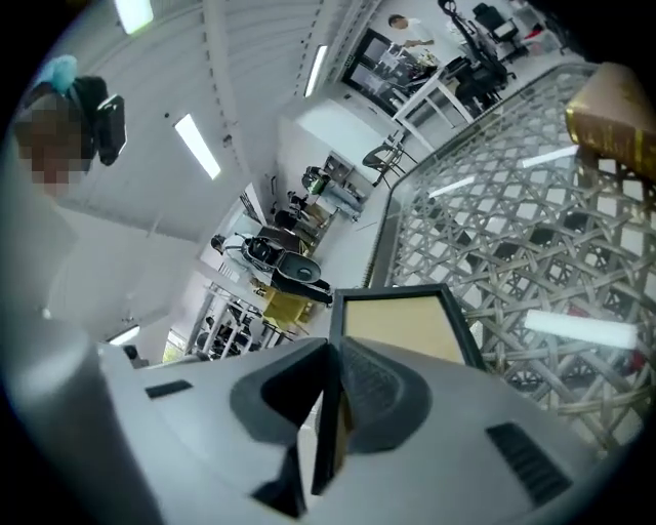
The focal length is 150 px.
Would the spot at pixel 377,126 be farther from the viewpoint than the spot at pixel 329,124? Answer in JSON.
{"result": true}
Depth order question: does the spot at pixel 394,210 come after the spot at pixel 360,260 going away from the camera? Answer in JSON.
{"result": false}
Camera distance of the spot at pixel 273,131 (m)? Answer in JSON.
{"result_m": 2.95}
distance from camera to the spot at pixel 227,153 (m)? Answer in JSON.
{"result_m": 2.22}
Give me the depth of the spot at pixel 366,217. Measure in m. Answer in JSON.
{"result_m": 2.72}
